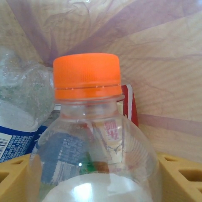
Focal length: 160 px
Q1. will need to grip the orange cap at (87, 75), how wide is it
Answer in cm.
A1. about 1.9 centimeters

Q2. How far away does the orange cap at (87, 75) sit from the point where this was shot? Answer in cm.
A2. about 6.9 centimeters

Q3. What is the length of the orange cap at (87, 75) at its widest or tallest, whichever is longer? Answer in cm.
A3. about 3.1 centimeters

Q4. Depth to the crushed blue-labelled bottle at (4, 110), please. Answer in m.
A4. about 0.108 meters

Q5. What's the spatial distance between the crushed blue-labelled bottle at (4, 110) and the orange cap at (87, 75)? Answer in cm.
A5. about 7.0 centimeters

